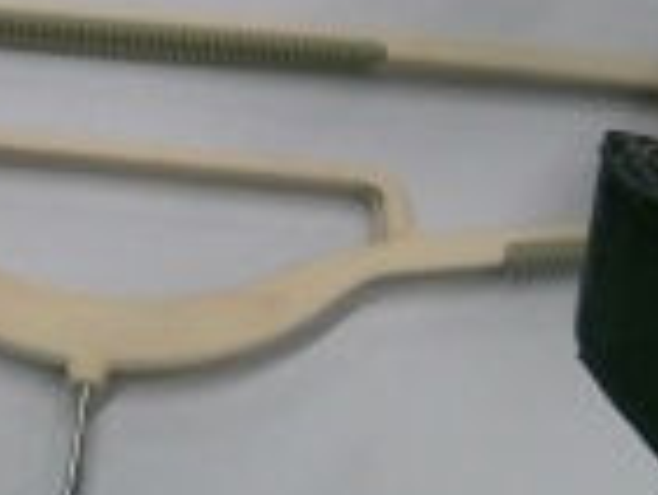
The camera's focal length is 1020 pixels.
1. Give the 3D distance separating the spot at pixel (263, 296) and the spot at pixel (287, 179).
4.2 cm
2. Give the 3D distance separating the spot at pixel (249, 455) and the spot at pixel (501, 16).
18.9 cm
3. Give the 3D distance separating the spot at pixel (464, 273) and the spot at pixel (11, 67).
14.5 cm
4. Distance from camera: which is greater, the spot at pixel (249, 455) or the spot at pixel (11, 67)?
The spot at pixel (11, 67)
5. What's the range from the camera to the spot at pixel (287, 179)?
28.8 cm
